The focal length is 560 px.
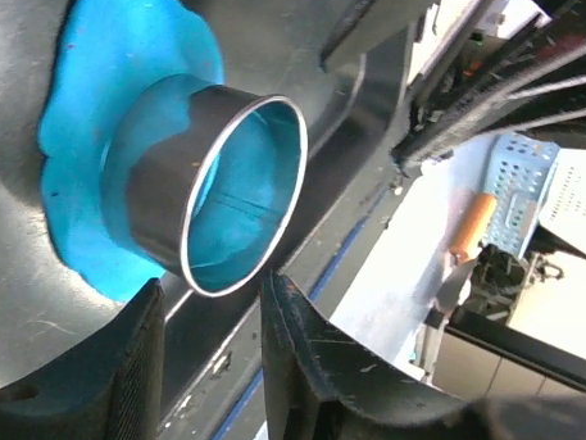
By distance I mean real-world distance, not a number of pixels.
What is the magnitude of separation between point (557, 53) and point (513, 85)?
0.046ft

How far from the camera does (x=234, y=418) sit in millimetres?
339

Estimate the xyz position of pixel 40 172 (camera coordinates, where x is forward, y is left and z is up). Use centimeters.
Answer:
(15.1, 7.2, 1.4)

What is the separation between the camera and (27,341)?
0.169 metres

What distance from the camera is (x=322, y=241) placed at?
14.73 inches

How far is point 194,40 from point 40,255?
0.088m

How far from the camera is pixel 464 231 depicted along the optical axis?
2.753 feet

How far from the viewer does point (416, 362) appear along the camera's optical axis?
952 mm

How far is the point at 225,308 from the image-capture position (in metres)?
0.257

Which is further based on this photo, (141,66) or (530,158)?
(530,158)

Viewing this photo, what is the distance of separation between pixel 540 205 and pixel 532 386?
409.8 cm

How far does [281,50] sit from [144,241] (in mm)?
120

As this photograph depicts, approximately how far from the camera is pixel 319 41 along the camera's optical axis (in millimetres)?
274

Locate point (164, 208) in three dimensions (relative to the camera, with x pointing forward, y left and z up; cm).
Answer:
(15.5, 3.7, 0.3)

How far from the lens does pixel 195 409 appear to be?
0.298 m

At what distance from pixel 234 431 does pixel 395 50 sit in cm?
24.8

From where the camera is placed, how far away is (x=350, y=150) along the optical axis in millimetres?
327

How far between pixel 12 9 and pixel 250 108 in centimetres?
7.0

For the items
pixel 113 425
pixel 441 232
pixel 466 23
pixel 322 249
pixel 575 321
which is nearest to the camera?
pixel 113 425

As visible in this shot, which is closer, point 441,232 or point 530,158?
point 441,232

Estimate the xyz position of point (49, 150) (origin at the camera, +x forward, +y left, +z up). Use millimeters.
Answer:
(149, 69, 20)

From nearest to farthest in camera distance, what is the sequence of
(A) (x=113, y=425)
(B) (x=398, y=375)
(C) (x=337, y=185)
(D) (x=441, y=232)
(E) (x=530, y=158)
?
1. (A) (x=113, y=425)
2. (B) (x=398, y=375)
3. (C) (x=337, y=185)
4. (D) (x=441, y=232)
5. (E) (x=530, y=158)

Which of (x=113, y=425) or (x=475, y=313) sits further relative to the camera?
(x=475, y=313)
